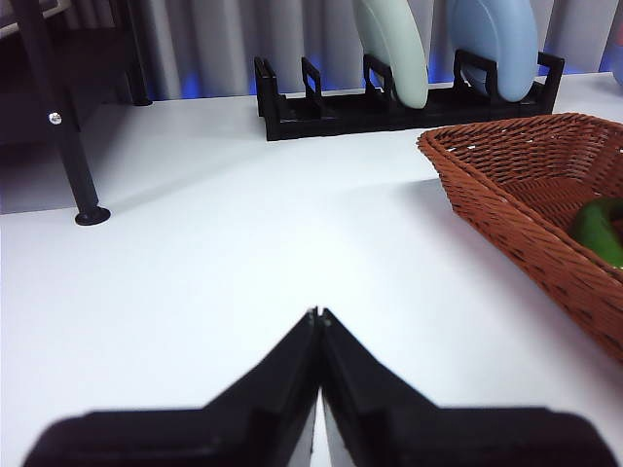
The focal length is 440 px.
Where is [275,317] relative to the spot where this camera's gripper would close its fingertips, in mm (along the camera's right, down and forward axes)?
(-29, 26, 168)

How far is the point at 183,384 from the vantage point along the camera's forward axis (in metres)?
0.25

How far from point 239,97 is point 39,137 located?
40.6 cm

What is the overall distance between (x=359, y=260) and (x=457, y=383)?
0.12m

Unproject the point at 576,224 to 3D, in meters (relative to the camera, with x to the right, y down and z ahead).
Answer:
(0.199, -0.008, 0.344)

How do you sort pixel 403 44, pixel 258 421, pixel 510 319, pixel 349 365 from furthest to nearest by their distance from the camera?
pixel 403 44 → pixel 510 319 → pixel 349 365 → pixel 258 421

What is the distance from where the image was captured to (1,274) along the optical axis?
328 mm

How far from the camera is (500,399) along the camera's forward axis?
9.38 inches

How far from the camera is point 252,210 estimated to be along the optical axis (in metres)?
0.41

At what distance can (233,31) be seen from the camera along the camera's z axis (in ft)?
2.26

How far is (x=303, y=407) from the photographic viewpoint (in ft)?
0.32

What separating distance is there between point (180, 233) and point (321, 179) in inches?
6.30

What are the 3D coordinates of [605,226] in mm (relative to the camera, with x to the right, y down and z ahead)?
(209, -6, 323)

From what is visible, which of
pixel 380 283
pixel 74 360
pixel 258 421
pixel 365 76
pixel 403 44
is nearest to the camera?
pixel 258 421

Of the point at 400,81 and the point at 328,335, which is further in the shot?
the point at 400,81

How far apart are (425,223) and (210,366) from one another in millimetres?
223

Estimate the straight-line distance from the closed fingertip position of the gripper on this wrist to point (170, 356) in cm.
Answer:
17.1

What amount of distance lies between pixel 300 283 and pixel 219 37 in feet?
1.73

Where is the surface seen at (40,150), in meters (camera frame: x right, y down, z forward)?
(-0.328, -0.099, 0.523)

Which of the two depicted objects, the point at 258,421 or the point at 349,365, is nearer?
the point at 258,421

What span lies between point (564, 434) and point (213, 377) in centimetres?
22.4

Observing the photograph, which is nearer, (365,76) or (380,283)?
(380,283)

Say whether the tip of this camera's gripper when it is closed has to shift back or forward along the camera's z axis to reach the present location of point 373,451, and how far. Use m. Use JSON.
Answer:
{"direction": "back", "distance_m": 0.058}

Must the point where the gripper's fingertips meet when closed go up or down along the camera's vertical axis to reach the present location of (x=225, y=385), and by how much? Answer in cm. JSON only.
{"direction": "down", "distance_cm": 5.5}

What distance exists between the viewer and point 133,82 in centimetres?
67.1

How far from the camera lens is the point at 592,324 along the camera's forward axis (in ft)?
0.86

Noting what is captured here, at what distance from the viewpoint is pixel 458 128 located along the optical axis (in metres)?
0.40
